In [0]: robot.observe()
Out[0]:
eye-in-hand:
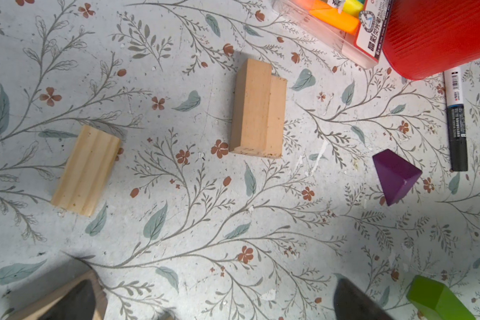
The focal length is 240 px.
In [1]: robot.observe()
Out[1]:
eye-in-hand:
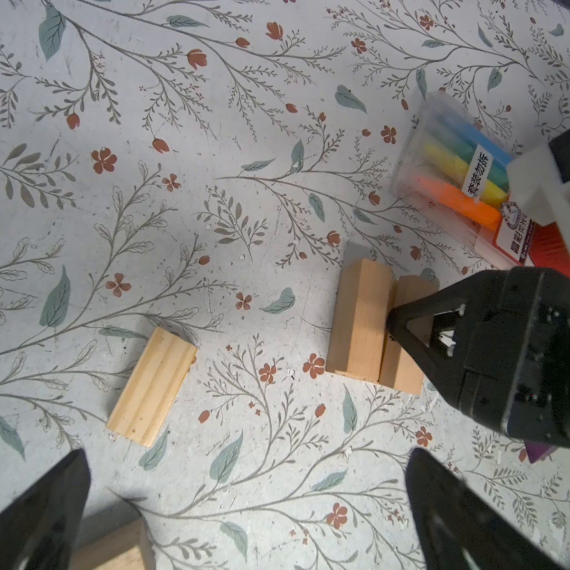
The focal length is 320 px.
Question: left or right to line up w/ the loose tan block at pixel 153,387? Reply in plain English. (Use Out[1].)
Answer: I'm going with left.

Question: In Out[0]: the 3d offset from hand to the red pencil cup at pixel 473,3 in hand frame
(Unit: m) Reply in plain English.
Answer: 0.242 m to the right, 0.105 m up and 0.194 m forward.

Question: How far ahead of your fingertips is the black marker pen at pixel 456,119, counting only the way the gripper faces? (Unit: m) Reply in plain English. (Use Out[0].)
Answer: 0.238 m forward.

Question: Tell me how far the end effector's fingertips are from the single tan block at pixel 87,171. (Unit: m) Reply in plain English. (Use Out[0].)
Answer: I'd put it at 0.136 m.

